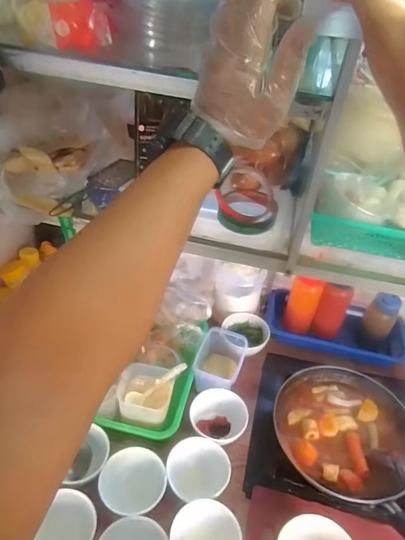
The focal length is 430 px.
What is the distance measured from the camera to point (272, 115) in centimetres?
36.3

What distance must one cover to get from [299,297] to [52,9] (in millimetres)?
643

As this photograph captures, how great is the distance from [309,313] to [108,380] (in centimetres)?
66.9

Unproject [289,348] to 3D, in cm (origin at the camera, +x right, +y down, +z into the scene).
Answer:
(17.3, 15.7, 86.5)

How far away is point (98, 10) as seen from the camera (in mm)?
434

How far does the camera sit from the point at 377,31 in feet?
1.011

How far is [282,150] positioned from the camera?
627mm

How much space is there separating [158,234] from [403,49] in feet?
0.710

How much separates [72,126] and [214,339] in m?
0.431

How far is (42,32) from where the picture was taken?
43.9 centimetres

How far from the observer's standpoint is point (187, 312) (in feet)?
2.753

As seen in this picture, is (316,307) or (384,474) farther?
(316,307)

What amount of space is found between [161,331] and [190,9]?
1.808 feet

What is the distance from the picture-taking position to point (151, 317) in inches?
12.57

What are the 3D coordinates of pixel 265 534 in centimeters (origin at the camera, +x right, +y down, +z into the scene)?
(8.9, 37.5, 61.5)

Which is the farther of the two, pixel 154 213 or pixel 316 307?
pixel 316 307

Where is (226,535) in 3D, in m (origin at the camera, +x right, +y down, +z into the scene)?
(0.032, 0.354, 0.577)

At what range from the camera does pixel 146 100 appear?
0.559 meters

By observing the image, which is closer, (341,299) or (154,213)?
(154,213)

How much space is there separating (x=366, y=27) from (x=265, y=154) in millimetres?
310

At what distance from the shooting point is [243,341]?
0.804 meters

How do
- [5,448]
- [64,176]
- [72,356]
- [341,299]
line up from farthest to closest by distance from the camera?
[341,299], [64,176], [72,356], [5,448]

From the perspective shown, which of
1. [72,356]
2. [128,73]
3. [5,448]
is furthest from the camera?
[128,73]
